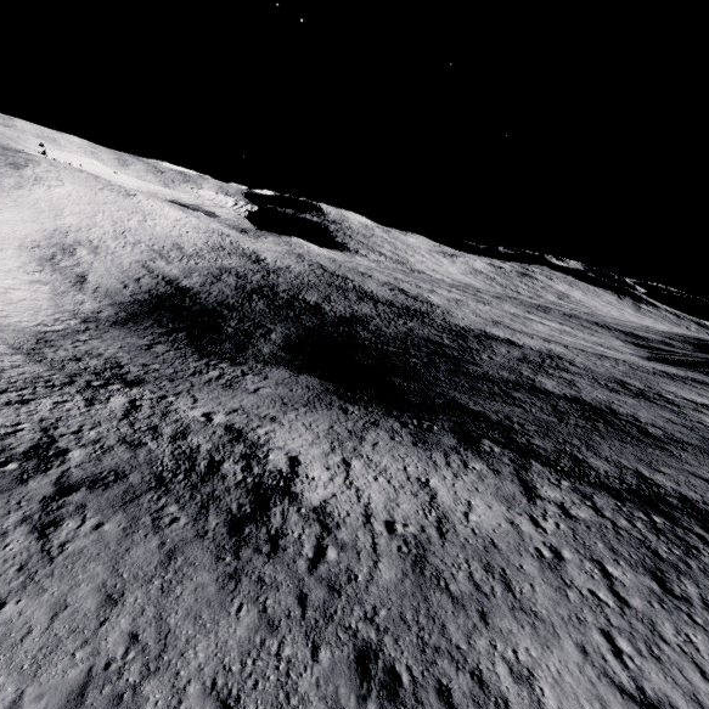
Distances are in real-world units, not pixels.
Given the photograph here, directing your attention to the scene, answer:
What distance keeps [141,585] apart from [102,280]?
6591 cm

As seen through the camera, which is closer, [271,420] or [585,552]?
[585,552]

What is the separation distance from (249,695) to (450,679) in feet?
15.4

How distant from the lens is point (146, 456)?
17832 mm

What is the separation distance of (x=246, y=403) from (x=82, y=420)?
34.2 feet

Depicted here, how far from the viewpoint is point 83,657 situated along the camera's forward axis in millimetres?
8443

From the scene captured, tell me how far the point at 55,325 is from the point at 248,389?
2899 centimetres

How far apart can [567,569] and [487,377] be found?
3056 cm

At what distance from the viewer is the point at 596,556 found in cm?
1566

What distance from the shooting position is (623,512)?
19604mm

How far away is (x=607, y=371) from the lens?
57.0m

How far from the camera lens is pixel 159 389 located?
29.5 m

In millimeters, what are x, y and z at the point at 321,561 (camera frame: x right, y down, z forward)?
(-1057, 6676, 12757)

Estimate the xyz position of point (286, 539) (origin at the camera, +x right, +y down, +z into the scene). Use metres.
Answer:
(-2.34, 6.36, 13.58)

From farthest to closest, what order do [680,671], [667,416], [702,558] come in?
[667,416], [702,558], [680,671]

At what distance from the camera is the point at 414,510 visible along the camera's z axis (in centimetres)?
1687

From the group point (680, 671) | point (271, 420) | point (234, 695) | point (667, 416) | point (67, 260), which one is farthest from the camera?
point (67, 260)

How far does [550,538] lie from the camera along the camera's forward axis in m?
16.4

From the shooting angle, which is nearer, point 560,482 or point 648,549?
point 648,549

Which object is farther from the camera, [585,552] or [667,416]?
[667,416]

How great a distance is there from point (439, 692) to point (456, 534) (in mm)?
6820

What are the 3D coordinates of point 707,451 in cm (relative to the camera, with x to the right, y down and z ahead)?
(2749, 758, 3040)

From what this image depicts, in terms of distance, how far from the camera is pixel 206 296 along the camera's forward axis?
6776cm
